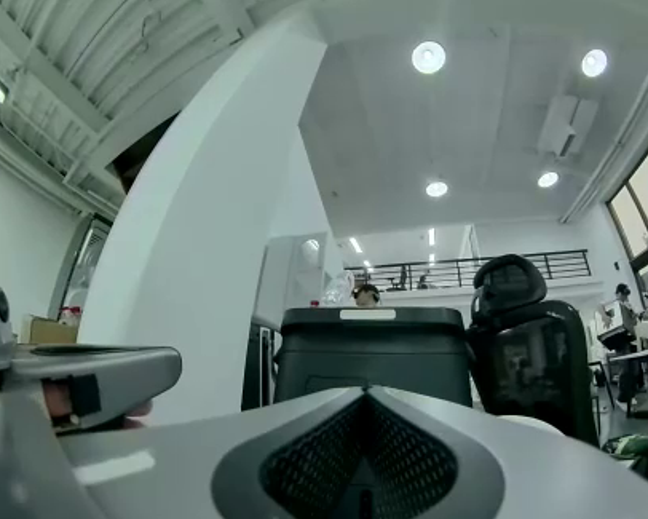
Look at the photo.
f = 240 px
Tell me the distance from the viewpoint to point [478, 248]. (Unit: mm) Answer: Approximately 5397 mm
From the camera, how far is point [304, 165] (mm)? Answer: Approximately 3151 mm
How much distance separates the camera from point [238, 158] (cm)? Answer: Approximately 50.6 cm
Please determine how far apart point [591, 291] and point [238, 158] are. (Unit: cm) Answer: Approximately 694.7 cm
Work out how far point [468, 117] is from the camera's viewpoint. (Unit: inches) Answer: Approximately 145.5 in
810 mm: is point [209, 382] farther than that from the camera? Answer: No
